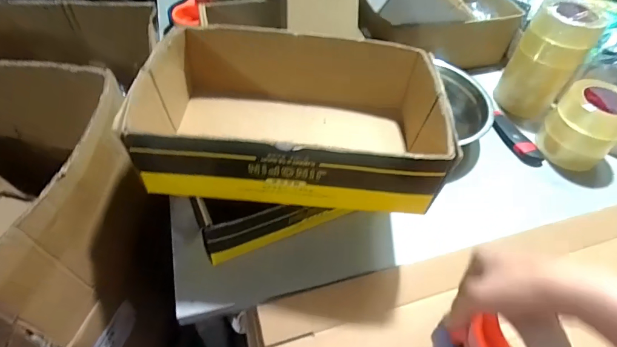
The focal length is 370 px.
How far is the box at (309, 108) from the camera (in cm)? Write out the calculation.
Opposite edges: (115, 121), (460, 149)
True size ≈ 46.0 cm
Apparent size = √((460 - 115)² + (149 - 121)²) = 346 px
Depth = focal length × true size / apparent size = 370 × 46.0 / 346 = 49.2 cm
